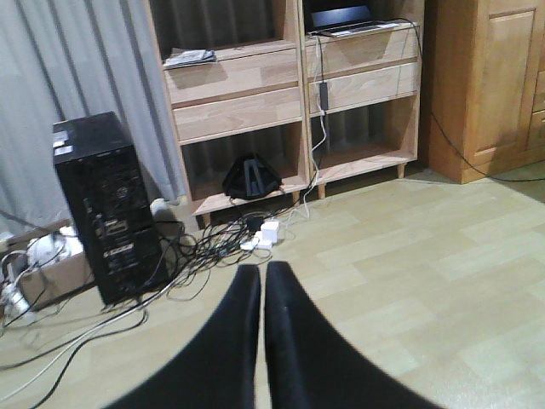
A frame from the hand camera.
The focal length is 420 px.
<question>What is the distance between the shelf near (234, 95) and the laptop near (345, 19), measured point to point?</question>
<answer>65.9 cm</answer>
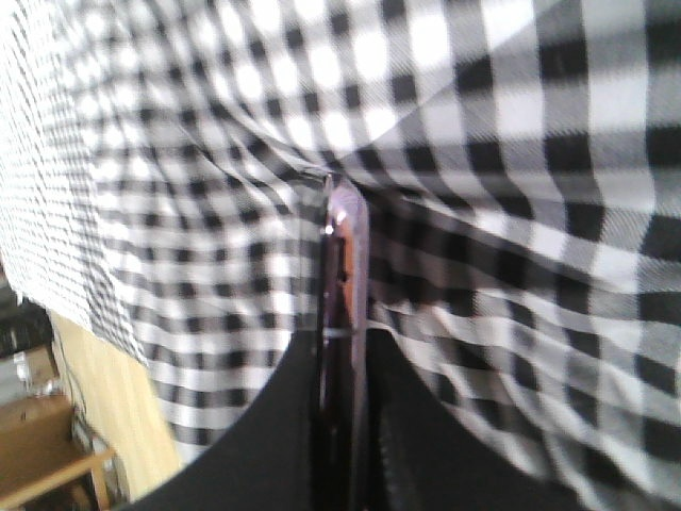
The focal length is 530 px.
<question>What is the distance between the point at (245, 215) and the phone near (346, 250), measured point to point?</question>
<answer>16.6 cm</answer>
